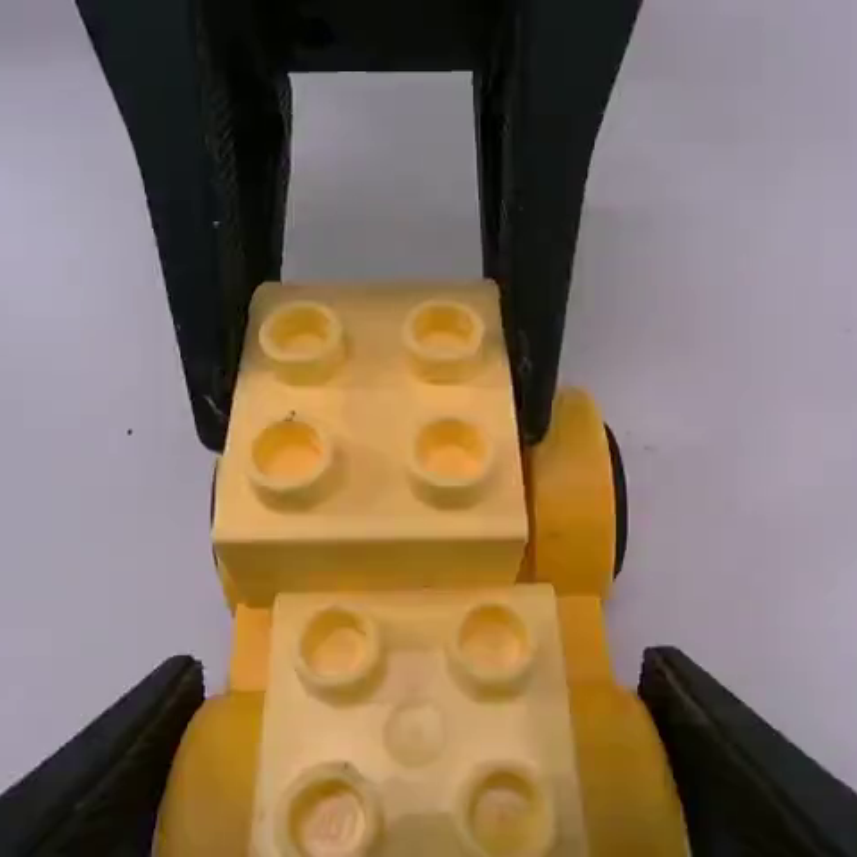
> How close are the fingertips to the black wheel at (618, 500), distance-wise (centimeters)?
4 centimeters
